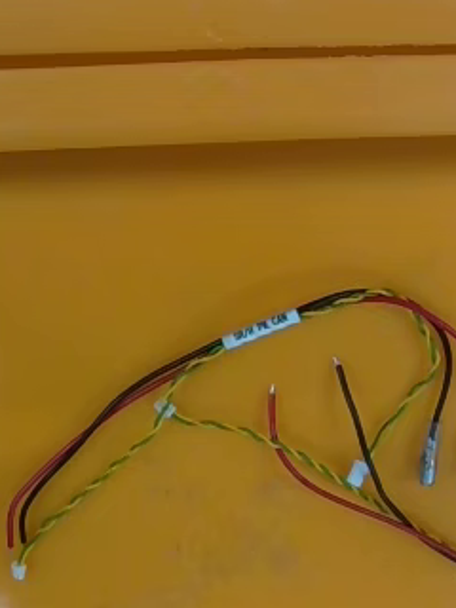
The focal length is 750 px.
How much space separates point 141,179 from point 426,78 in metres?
0.092

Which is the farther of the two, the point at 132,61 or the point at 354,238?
the point at 354,238

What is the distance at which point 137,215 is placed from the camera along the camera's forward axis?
0.712ft

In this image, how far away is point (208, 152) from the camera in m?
0.213

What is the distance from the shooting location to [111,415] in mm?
233

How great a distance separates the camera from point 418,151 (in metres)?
0.214

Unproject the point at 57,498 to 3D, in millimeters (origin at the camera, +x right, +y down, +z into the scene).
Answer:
(-55, 64, 242)

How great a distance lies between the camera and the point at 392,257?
0.222 meters

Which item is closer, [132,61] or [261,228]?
[132,61]

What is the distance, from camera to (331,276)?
22.3 cm

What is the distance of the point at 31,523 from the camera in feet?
0.799

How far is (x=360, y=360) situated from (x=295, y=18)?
4.50 inches

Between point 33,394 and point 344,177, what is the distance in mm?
114

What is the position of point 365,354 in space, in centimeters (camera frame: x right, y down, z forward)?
(4.2, 1.6, 22.9)

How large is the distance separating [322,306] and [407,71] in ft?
0.279

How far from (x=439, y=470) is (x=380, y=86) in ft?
0.460

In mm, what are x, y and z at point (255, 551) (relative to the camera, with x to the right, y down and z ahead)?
(9, 84, 249)

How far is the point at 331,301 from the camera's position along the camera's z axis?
0.219 m

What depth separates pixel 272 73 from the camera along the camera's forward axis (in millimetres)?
147

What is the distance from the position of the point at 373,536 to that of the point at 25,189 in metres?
0.157

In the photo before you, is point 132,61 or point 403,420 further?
point 403,420
